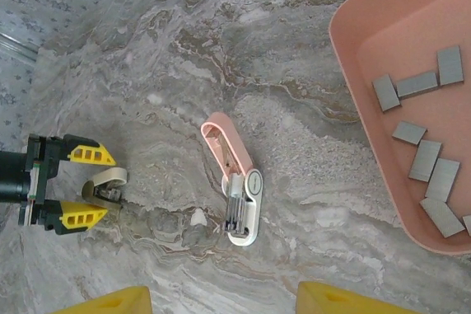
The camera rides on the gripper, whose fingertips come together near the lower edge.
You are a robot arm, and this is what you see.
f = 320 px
The stapler at column 235, row 185 lies roughly 0.19 m from the fingertips.
To be level with the salmon tray at column 400, row 29, the gripper must still advance 0.19 m.
Lining up the fingers on the salmon tray at column 400, row 29 means moving them 0.14 m to the right and 0.07 m up.
